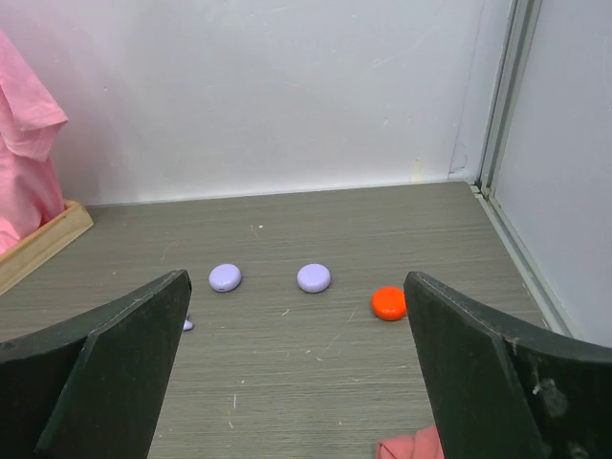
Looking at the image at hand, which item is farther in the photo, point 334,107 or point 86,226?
point 86,226

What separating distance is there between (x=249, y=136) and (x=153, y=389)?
65.5 cm

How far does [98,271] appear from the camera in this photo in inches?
25.17

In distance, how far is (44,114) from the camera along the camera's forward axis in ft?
1.822

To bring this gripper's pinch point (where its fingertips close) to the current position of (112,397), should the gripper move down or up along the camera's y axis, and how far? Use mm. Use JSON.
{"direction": "down", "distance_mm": 23}

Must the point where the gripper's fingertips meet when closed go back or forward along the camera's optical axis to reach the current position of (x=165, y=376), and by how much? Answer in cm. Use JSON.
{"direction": "back", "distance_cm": 2.3}

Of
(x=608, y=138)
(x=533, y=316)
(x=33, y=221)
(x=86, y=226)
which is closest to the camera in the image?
(x=608, y=138)

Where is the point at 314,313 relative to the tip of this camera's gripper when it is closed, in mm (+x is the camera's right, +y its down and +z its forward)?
(20, 91, 367)

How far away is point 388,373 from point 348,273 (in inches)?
6.67

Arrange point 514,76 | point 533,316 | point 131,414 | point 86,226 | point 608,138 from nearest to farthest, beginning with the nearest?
point 131,414, point 608,138, point 533,316, point 514,76, point 86,226

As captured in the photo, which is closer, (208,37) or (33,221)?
(208,37)

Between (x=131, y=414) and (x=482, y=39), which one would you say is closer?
(x=131, y=414)

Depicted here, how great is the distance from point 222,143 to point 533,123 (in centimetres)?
53.3

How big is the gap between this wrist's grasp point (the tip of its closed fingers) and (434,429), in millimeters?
290

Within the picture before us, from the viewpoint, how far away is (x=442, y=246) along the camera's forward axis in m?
0.589

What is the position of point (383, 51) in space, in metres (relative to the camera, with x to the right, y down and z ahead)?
(0.138, -0.304, 0.621)

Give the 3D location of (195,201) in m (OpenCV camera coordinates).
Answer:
(-0.219, -0.068, 0.781)

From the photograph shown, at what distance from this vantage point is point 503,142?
0.668m

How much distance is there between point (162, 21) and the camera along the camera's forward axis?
23.91 inches

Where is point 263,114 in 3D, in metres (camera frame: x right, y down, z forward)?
(-0.069, -0.222, 0.696)

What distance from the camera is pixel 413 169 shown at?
750mm

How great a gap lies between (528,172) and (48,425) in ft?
2.187

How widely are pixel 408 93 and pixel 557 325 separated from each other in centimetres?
43.3

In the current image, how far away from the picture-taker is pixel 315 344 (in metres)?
0.477

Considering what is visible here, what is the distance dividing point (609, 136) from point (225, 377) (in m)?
0.510

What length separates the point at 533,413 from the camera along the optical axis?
68 millimetres

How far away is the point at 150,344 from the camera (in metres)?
0.115
